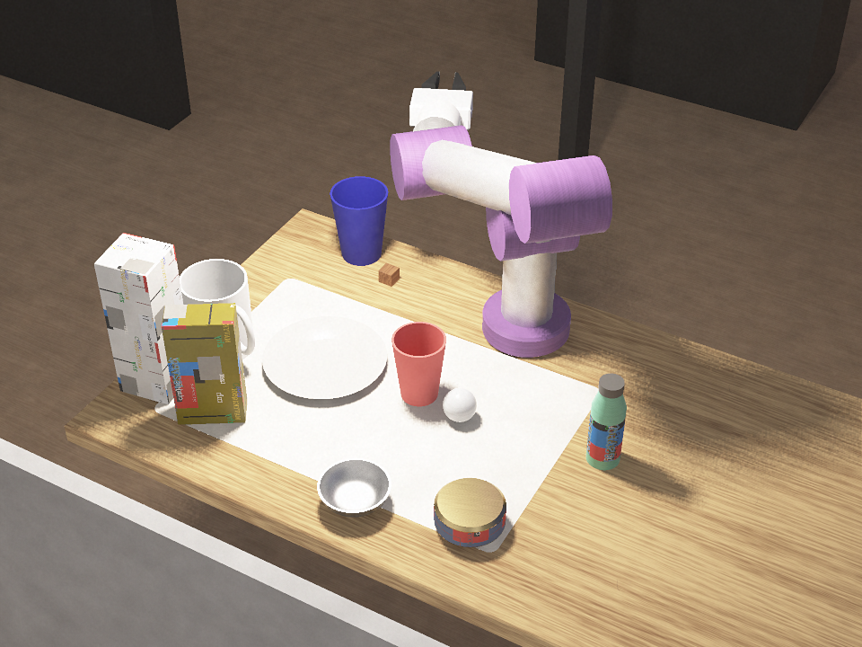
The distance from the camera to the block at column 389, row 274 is 6 ft.
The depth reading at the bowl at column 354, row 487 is 5 ft.
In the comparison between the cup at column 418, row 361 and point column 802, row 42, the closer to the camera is the cup at column 418, row 361.
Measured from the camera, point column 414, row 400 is 6 ft away.
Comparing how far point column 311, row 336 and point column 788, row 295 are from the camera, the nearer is point column 311, row 336.
